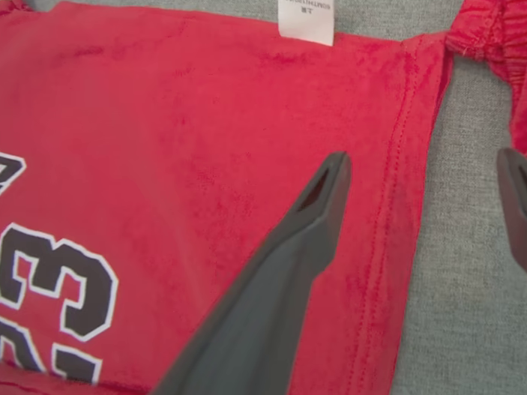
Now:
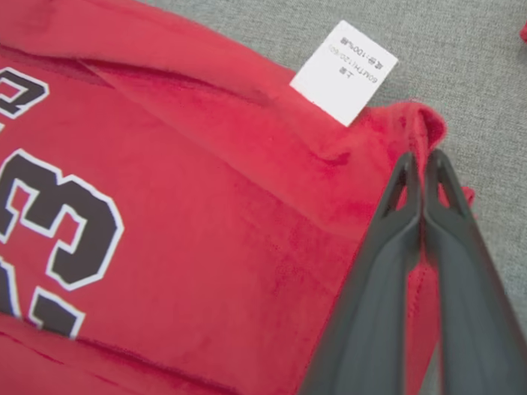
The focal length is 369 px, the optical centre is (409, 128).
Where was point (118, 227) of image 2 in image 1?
[113, 280]
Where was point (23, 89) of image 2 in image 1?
[2, 167]
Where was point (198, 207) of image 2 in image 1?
[180, 252]
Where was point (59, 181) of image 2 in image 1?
[53, 246]
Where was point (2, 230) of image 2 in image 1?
[13, 298]
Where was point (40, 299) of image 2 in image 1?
[59, 353]
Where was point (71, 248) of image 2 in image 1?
[79, 304]
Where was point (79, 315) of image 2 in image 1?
[96, 362]
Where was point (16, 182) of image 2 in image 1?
[16, 253]
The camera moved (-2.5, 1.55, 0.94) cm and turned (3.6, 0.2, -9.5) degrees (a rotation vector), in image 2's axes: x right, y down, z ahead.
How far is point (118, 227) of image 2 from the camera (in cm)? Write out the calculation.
In image 1: (113, 280)
Lens distortion: too large to triangulate
Depth ≈ 15.3 cm
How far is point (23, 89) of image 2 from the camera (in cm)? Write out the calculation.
In image 1: (2, 167)
Lens distortion: too large to triangulate
Depth ≈ 17.6 cm
